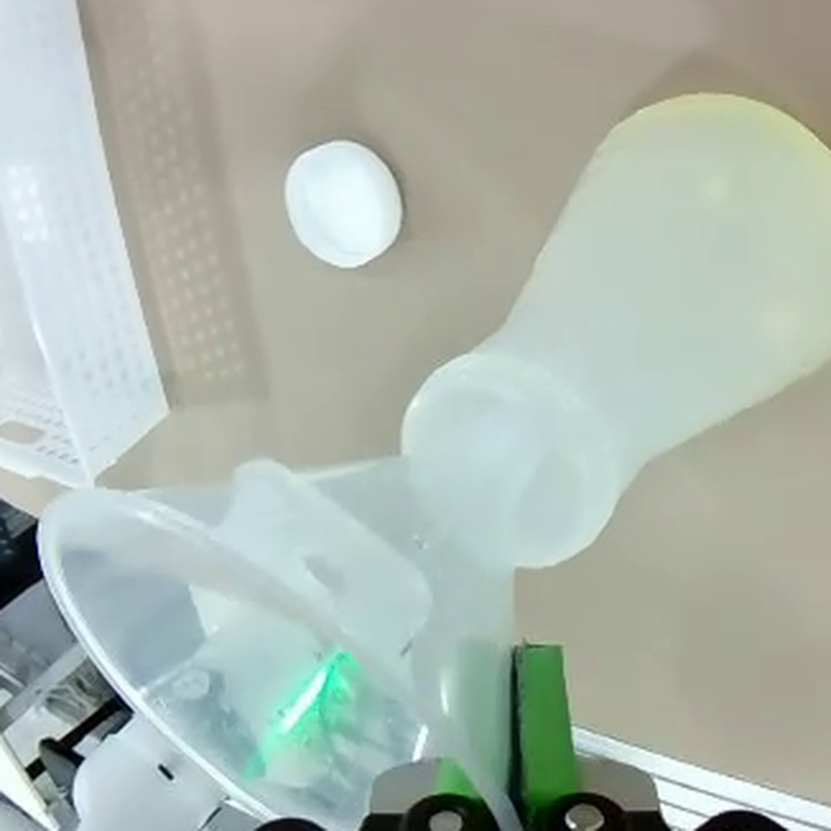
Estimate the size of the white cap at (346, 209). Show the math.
Physical span ≈ 5.3 cm
Endpoints: (316, 149), (371, 259)
Span in pixels = √((371 - 316)² + (259 - 149)²) = 123 px
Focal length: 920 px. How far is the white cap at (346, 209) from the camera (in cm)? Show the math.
Depth = focal length · physical span / span in pixels = 920 · 5.3 / 123 = 39.6 cm
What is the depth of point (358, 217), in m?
0.378
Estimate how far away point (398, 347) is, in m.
0.412
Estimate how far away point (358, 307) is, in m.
0.411
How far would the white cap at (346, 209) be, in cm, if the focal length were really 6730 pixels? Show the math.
Depth = focal length · physical span / span in pixels = 6730 · 5.3 / 123 = 290.0 cm
